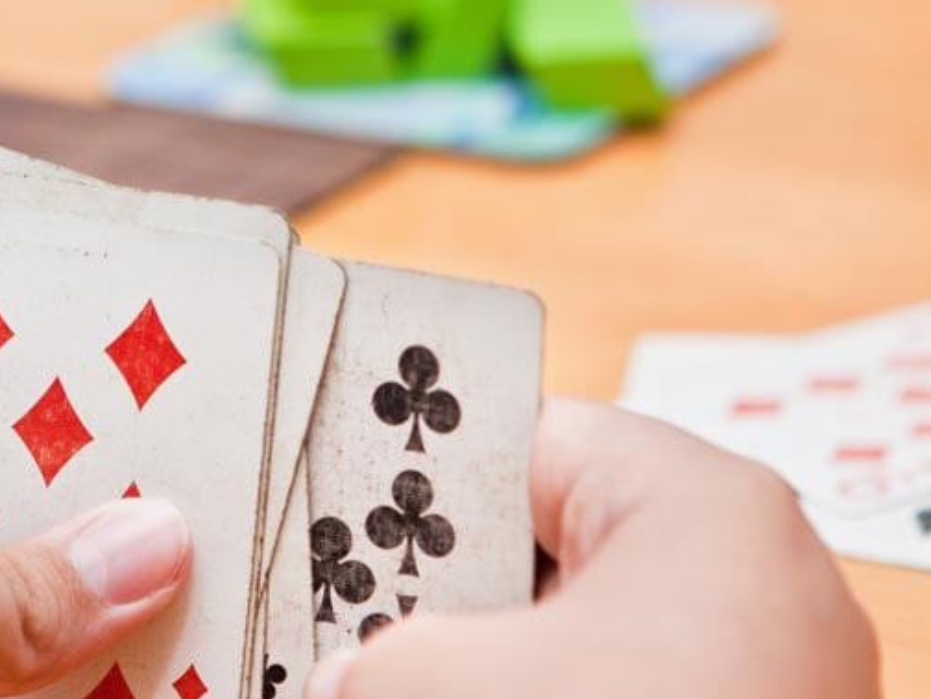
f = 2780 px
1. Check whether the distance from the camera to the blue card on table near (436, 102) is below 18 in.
No.
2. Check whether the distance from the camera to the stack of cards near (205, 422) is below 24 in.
Yes.
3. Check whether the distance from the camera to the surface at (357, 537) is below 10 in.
No.
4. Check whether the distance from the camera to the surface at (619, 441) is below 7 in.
No.
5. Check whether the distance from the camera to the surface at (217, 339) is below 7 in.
No.
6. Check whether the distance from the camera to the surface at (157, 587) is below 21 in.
Yes.
